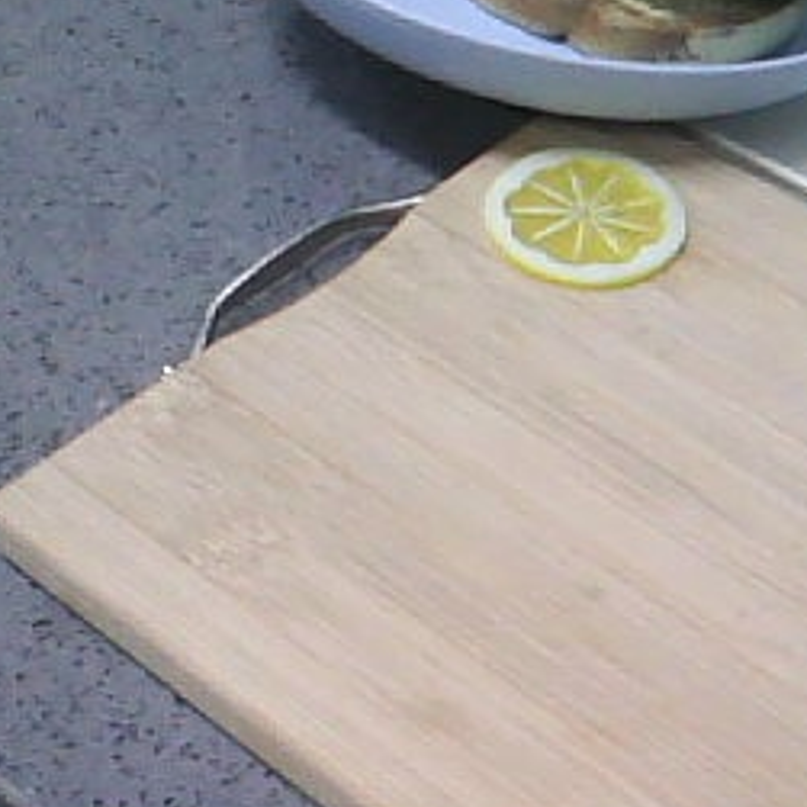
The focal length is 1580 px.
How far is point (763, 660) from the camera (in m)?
0.363
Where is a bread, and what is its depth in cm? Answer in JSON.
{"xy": [618, 14], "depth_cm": 47.5}
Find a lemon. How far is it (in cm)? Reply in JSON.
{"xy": [583, 217], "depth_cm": 45.0}
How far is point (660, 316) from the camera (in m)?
0.432
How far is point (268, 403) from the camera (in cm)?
40.2
